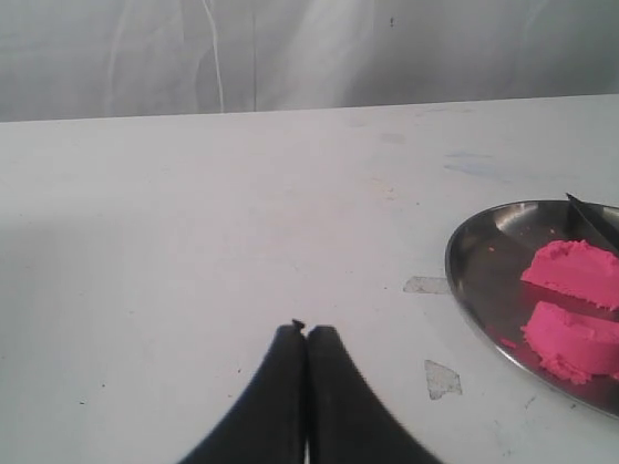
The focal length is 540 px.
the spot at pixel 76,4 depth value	685 mm
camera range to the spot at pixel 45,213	492 mm
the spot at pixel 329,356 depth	100 mm
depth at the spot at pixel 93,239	458 mm
